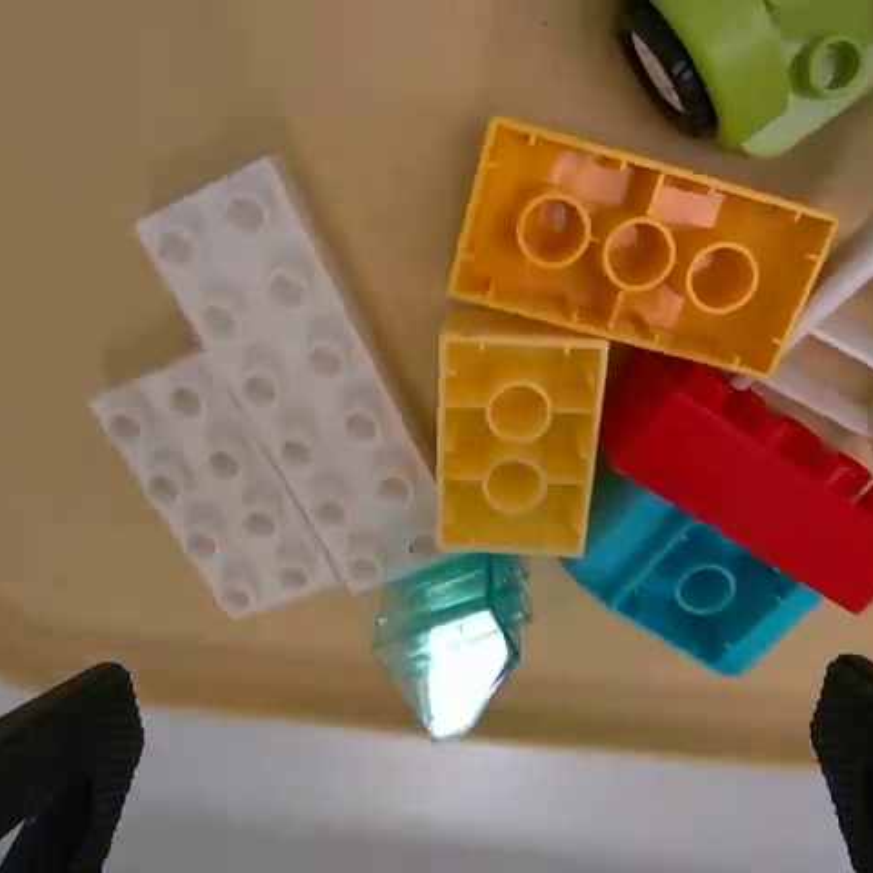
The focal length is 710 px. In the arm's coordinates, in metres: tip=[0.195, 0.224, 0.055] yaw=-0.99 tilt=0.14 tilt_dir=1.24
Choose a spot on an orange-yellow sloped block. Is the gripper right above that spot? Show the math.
Orange-yellow sloped block: pixel (588, 237)
Going straight down, the gripper lands at: (503, 501)
Error right in the picture ~ 0.017 m
Error up in the picture ~ 0.056 m
Picture right, in the arm's axes = (cos(yaw), sin(yaw)) = (cos(-0.99), sin(-0.99)) = (0.549, -0.836)
Picture up, in the arm's axes = (-sin(yaw), cos(yaw)) = (0.836, 0.549)
Move = error right * picture right + error up * picture up = 0.017 * (0.549, -0.836) + 0.056 * (0.836, 0.549) = (0.056, 0.017) m
Goal = tip + move = (0.195, 0.224) + (0.056, 0.017) = (0.251, 0.241) m
Length of the move = sqrt(0.056**2 + 0.017**2) = 0.059 m
Lined up (within 0.02 m)? 0.059 >= 0.02, so no
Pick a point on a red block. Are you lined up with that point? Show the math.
Red block: pixel (704, 444)
Going straight down, the gripper lands at: (503, 501)
Error right in the picture ~ 0.041 m
Error up in the picture ~ 0.016 m
Picture right, in the arm's axes = (cos(yaw), sin(yaw)) = (cos(-0.99), sin(-0.99)) = (0.549, -0.836)
Picture up, in the arm's axes = (-sin(yaw), cos(yaw)) = (0.836, 0.549)
Move = error right * picture right + error up * picture up = 0.041 * (0.549, -0.836) + 0.016 * (0.836, 0.549) = (0.036, -0.025) m
Goal = tip + move = (0.195, 0.224) + (0.036, -0.025) = (0.231, 0.199) m
Length of the move = sqrt(0.036**2 + (-0.025)**2) = 0.044 m
Lined up (within 0.02 m)? 0.044 >= 0.02, so no
